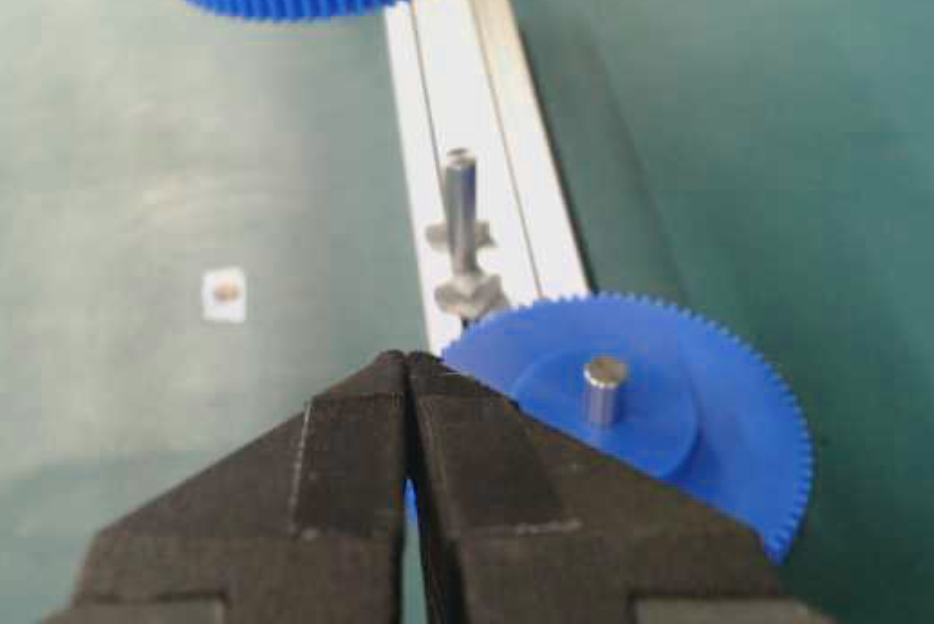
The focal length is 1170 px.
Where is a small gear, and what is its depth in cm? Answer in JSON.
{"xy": [710, 424], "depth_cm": 35.0}
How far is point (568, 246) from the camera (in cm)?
45.6
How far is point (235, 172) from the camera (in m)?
0.536
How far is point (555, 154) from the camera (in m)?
0.525
